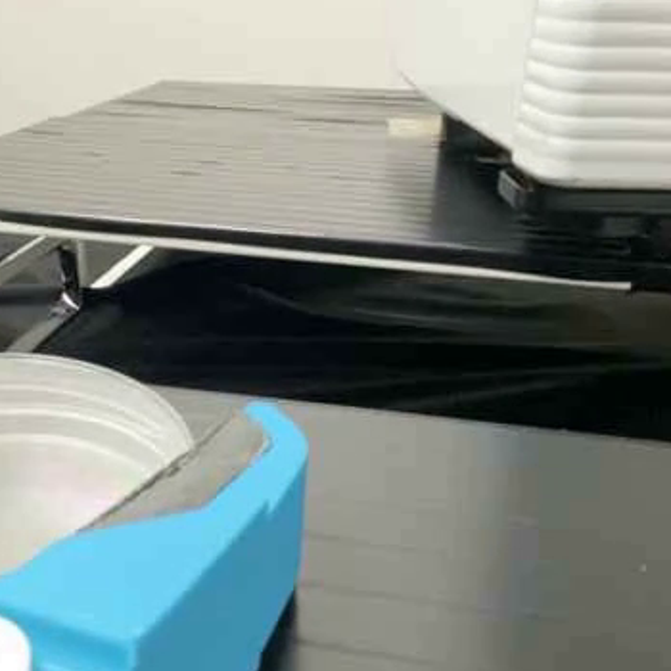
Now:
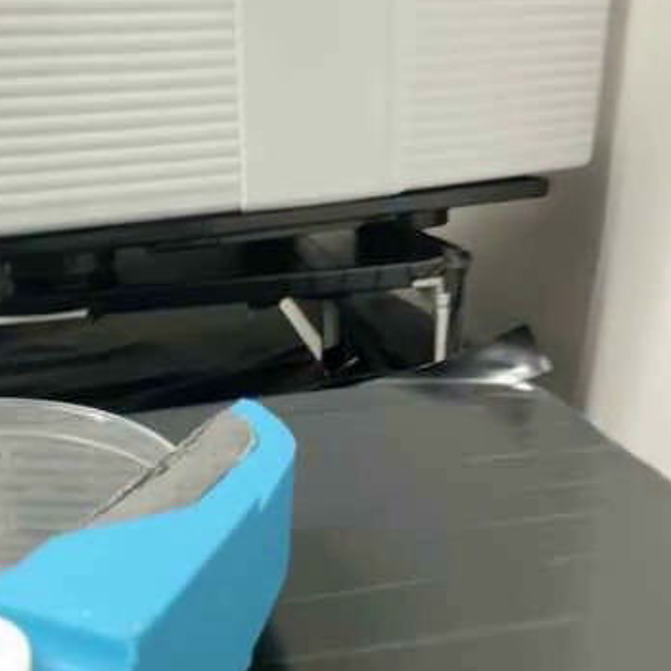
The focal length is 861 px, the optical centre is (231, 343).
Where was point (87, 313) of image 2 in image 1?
[630, 286]
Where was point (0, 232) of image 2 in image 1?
[590, 184]
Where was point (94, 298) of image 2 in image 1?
[642, 271]
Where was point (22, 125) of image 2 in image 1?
[661, 59]
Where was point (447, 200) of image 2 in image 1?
out of view
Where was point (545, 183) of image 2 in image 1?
out of view
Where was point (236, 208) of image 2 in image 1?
out of view
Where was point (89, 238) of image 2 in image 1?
out of view
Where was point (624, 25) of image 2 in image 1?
out of view
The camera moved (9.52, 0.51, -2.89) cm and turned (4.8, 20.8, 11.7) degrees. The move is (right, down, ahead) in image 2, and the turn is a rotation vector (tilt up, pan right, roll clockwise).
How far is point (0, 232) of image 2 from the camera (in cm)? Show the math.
In image 1: (590, 184)
Lens distortion: small
With the camera's turn undone = (590, 184) rotated by (-4.8, -20.8, -11.7) degrees = (230, 233)
Disparity in x = 230 - 0 = 230 px
Pixels from centre = 230 - 231 = -1 px
Depth = (focal length * move right - pixels from centre * move ahead) / disparity = (861 * 9.52 - (-1) * (-2.89)) / 230 = (8196.72 - 2.89) / 230 = 8193.83 / 230 = 35.6 cm
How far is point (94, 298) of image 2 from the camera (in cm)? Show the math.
In image 1: (642, 271)
Lens distortion: small
With the camera's turn undone = (642, 271) rotated by (-4.8, -20.8, -11.7) degrees = (289, 303)
Disparity in x = 289 - 94 = 195 px
Pixels from centre = 289 - 231 = 58 px
Depth = (focal length * move right - pixels from centre * move ahead) / disparity = (861 * 9.52 - 58 * (-2.89)) / 195 = (8196.72 - (-167.62)) / 195 = 8364.34 / 195 = 42.9 cm
